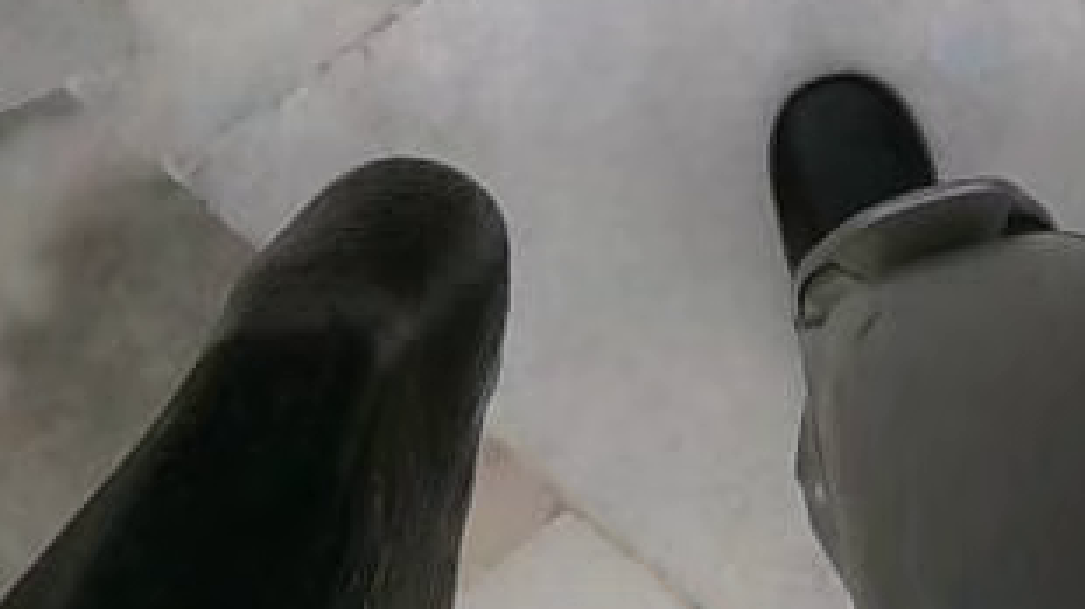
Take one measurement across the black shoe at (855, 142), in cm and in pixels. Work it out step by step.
Actual size ≈ 6.5 cm
Opposite edges: (774, 193), (908, 110)
Apparent size = √((908 - 774)² + (193 - 110)²) = 158 px
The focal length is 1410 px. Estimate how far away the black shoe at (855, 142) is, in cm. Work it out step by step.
Depth = focal length · actual size / apparent size = 1410 · 6.5 / 158 = 58.0 cm
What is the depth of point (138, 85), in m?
0.601
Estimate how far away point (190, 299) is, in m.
0.614
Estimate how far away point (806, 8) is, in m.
0.586
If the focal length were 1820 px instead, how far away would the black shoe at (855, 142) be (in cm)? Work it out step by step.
Depth = focal length · actual size / apparent size = 1820 · 6.5 / 158 = 74.9 cm
